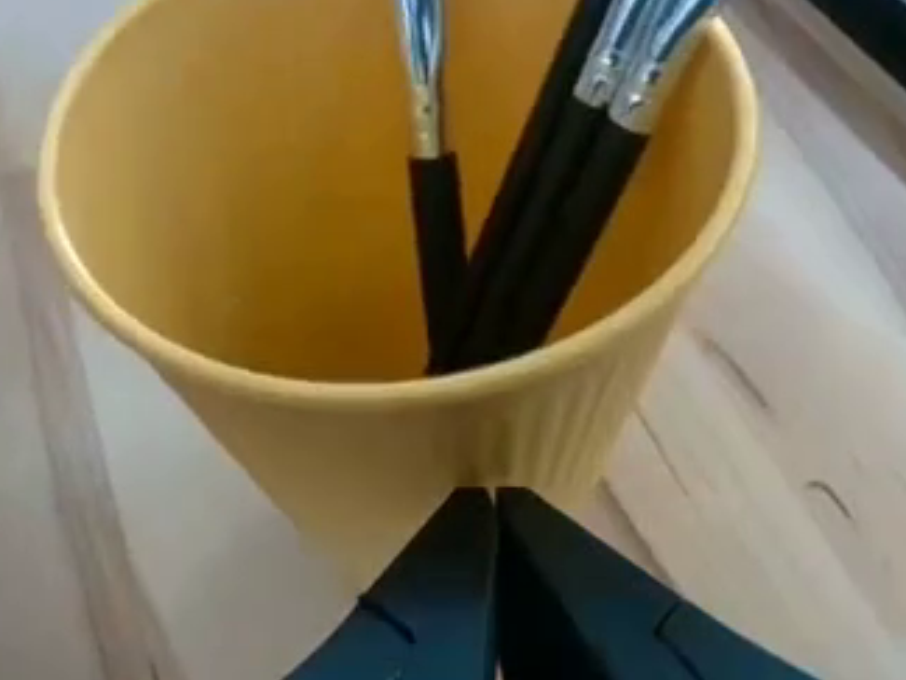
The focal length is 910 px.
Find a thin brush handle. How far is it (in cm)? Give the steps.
Position in the image: (437, 208)
Endpoints: (432, 162), (448, 334)
Size in pixels = √((448 - 432)² + (334 - 162)²) = 173 px
Real size ≈ 2.4 cm
Depth = focal length × real size / size in pixels = 910 × 2.4 / 173 = 12.6 cm
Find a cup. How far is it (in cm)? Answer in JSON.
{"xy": [225, 144], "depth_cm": 13.4}
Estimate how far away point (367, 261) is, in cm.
16.2
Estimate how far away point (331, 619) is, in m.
0.180
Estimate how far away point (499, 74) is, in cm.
13.1
